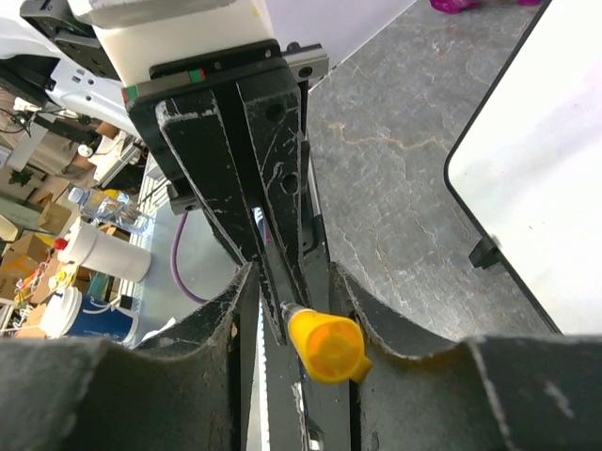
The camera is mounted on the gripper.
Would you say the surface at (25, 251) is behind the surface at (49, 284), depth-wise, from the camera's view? Yes.
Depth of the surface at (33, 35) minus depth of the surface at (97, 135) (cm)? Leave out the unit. -103
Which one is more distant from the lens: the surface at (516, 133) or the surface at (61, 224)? surface at (61, 224)
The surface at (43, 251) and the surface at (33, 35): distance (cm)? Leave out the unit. 353
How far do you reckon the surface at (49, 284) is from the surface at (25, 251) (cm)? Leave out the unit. 67
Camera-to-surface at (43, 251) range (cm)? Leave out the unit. 314
